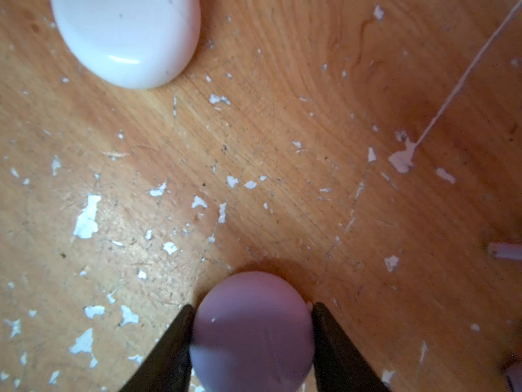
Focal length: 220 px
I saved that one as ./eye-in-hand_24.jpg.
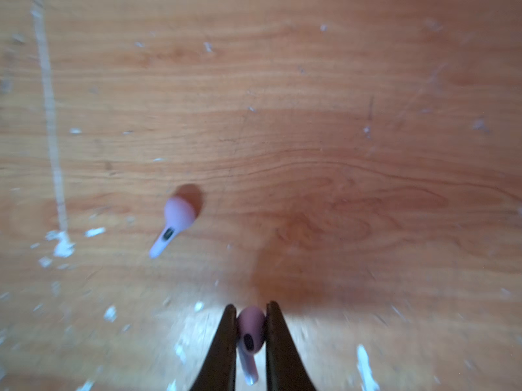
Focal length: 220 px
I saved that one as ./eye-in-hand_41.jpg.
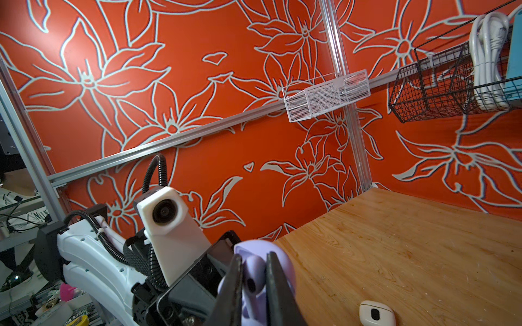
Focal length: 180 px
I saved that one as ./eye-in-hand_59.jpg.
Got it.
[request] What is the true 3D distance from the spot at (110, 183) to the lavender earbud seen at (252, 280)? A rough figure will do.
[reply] 63cm
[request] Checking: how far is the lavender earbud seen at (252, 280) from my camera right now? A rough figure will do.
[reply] 9cm
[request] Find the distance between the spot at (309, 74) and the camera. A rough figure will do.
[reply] 73cm
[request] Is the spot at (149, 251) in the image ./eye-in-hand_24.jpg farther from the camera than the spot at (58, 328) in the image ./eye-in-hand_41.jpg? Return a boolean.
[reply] false
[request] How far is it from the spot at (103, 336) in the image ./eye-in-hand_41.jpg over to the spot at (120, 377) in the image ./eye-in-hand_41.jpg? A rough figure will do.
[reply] 2cm
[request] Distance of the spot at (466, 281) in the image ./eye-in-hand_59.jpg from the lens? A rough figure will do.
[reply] 34cm
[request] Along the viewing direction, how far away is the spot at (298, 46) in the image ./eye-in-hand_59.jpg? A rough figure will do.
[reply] 71cm
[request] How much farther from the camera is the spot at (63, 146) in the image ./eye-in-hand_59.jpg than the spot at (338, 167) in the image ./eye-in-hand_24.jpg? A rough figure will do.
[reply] 41cm
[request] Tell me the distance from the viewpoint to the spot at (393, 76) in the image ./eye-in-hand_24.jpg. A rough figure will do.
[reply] 9cm
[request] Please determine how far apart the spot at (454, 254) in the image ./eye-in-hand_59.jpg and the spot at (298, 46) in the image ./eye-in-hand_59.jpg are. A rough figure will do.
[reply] 73cm
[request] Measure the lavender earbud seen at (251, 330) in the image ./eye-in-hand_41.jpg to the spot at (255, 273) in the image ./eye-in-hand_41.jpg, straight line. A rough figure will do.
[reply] 3cm
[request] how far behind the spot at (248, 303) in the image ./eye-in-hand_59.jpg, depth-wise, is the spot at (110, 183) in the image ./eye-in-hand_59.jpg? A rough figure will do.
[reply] 45cm
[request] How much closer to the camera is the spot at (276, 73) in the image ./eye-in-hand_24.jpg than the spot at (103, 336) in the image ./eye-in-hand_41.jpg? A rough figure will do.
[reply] 3cm
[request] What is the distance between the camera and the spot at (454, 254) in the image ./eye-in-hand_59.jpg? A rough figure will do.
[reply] 40cm
